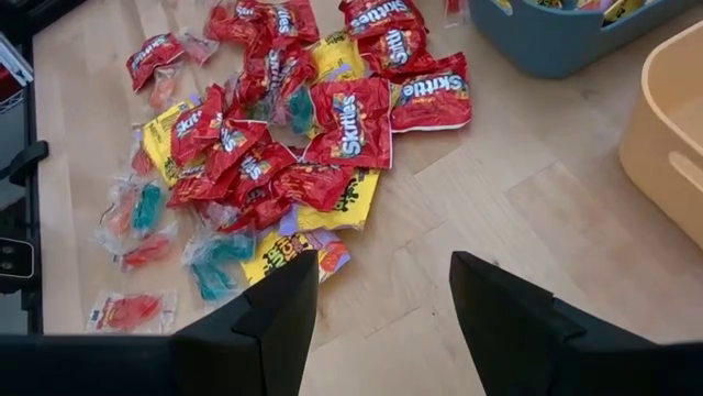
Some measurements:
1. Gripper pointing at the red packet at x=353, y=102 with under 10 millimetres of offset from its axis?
no
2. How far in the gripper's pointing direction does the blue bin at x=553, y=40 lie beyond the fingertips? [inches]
6.5
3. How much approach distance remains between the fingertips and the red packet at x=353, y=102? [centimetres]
21.7
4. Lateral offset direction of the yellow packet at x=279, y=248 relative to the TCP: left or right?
left
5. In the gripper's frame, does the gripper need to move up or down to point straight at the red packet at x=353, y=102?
up
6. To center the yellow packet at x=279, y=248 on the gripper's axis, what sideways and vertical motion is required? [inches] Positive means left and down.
2.7, 3.1
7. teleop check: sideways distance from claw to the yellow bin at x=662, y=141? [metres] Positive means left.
-0.149
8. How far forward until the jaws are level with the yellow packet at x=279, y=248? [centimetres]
15.6
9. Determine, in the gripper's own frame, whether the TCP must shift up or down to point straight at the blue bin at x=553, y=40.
up
